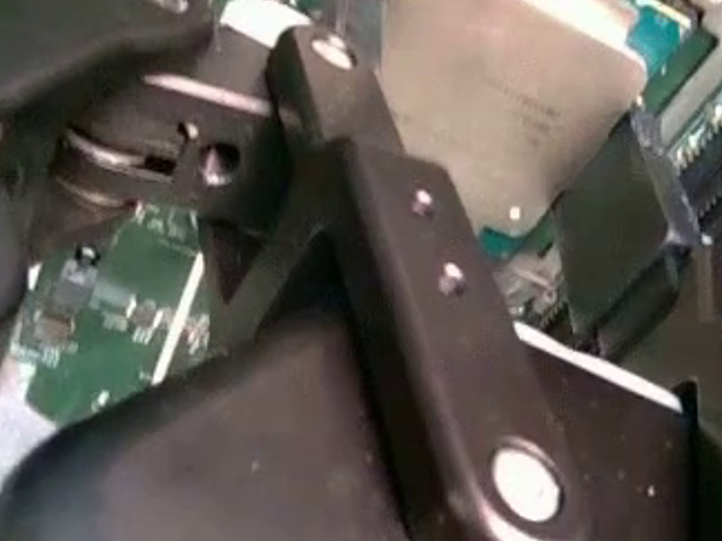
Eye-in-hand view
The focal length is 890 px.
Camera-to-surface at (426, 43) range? The camera is 14.0cm from the surface at (426, 43).
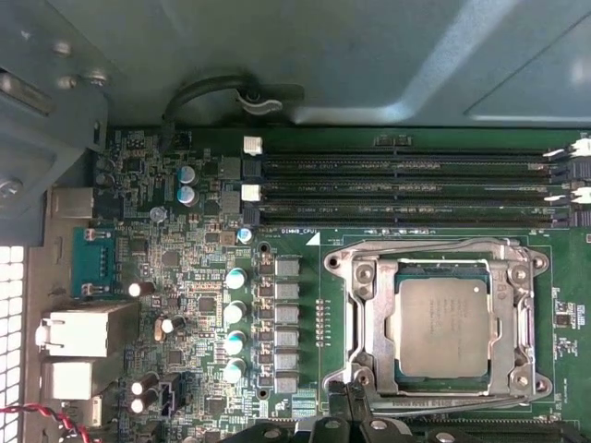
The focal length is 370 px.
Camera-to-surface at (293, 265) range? The camera is 16.2cm from the surface at (293, 265).
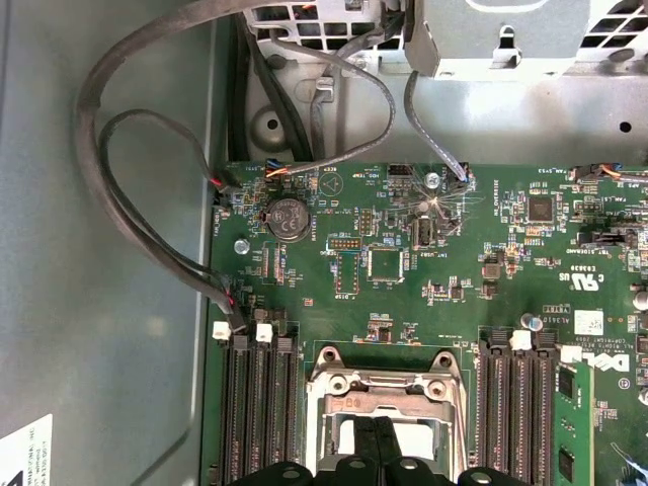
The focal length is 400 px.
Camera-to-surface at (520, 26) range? The camera is 11.8cm from the surface at (520, 26).
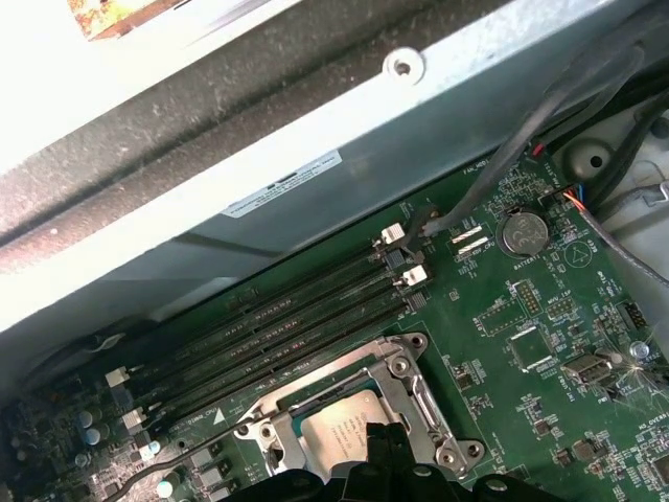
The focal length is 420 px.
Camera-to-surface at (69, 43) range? The camera is 23.7cm from the surface at (69, 43).
